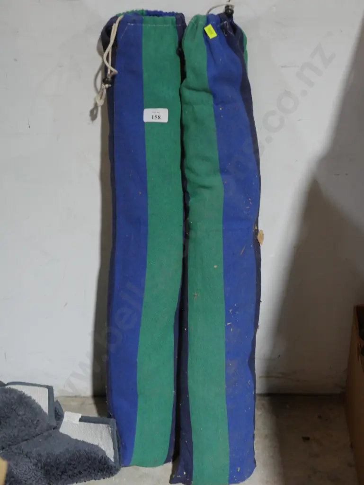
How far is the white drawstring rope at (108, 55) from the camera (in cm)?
162.0
